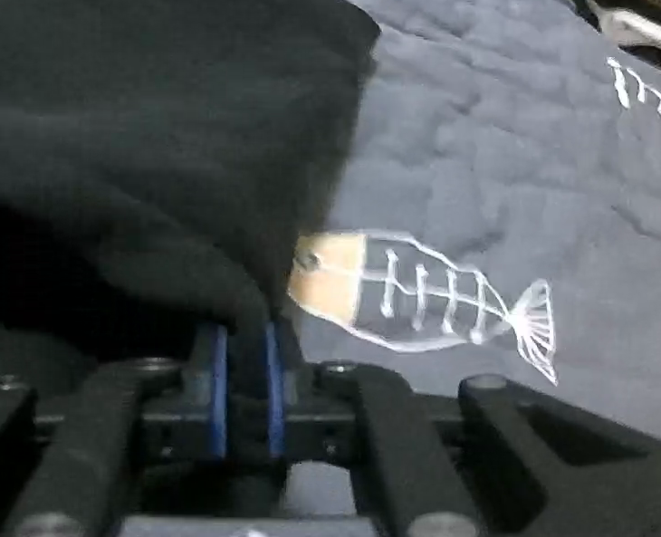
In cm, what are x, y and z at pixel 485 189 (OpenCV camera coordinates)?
(7.8, -3.8, 33.1)

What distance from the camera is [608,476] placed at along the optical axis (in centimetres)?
7.1

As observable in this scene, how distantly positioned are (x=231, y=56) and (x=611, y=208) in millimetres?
236

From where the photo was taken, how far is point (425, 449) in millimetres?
77

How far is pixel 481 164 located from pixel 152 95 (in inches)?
7.11

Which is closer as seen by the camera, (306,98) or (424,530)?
(424,530)

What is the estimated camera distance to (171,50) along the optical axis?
25.9 centimetres

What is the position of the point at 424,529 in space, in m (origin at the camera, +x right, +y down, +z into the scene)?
(0.010, 0.025, 0.062)

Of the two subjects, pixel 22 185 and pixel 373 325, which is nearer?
pixel 22 185

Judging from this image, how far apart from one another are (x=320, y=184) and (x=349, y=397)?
0.656 feet

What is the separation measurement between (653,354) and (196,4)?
27.6 centimetres

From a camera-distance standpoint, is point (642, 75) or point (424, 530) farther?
point (642, 75)

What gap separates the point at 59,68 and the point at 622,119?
38.3 cm

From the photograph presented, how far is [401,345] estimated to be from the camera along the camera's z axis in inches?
9.83

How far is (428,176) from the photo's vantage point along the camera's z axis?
32.1 centimetres

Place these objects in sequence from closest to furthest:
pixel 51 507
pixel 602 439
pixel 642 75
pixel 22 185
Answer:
pixel 51 507 → pixel 602 439 → pixel 22 185 → pixel 642 75

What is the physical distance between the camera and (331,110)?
0.902 ft

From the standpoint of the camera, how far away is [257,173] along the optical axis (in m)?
0.20

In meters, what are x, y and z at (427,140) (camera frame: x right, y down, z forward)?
(0.051, -0.064, 0.339)

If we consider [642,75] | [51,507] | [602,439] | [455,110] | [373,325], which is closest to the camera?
[51,507]

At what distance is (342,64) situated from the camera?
0.30 metres

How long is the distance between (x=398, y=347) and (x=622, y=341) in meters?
0.13

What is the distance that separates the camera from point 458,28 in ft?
1.42
